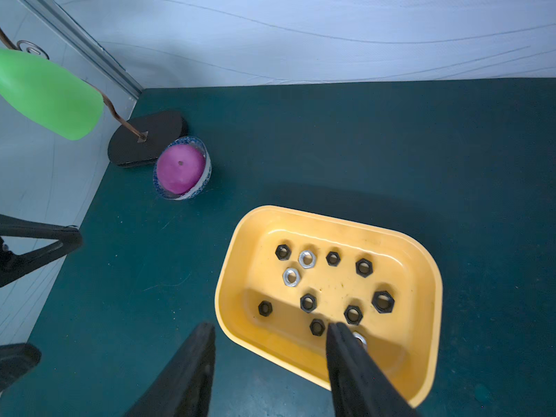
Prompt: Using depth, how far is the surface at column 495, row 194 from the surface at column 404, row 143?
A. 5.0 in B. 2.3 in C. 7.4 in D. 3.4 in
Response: A.

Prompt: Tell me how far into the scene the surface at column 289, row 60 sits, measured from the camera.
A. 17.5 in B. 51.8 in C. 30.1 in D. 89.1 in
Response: A.

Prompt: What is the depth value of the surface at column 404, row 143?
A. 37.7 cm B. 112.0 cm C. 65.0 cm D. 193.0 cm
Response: A.

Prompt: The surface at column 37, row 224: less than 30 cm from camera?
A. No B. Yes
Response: B.

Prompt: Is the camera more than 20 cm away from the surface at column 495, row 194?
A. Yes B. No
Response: A.

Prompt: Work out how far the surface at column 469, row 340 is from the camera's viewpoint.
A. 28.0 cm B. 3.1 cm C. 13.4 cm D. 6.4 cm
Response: A.

